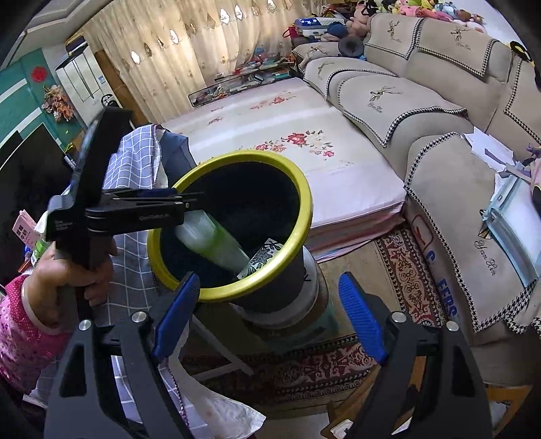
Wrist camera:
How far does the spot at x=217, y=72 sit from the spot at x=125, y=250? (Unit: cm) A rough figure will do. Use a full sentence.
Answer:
A string stretched from the spot at x=125, y=250 to the spot at x=217, y=72 would measure 273 centimeters.
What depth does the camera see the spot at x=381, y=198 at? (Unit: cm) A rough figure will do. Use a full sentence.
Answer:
In camera coordinates, the spot at x=381, y=198 has a depth of 74 centimeters.
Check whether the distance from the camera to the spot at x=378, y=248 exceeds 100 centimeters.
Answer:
no
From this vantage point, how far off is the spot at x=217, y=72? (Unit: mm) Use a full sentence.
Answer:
Measured from the camera, the spot at x=217, y=72 is 2101 millimeters away.
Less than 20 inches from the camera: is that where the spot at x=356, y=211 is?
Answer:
no
